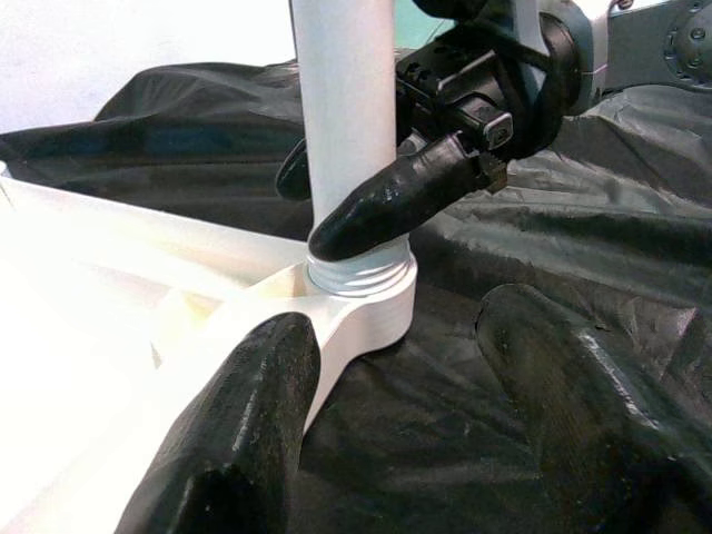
- From the camera's point of view, which is nearer: the surface at column 515, row 403 or the surface at column 391, row 100?
- the surface at column 515, row 403
- From the camera's point of view, which is nearer: the surface at column 235, row 350 or the surface at column 500, row 18?
- the surface at column 235, row 350
- From the camera's point of view, which is nearer: the surface at column 630, row 20 or the surface at column 575, row 461?
- the surface at column 575, row 461
- The surface at column 484, row 43: less than 8 cm from camera? (yes/no)
- no
- How far is the surface at column 630, row 20 away from the surface at column 515, row 403?
- 18.3 cm
- distance the surface at column 500, row 18 and the surface at column 235, row 350
- 17.0 cm
- Work out how far the surface at column 575, row 461 is from the surface at column 484, row 43.
- 17.2 cm
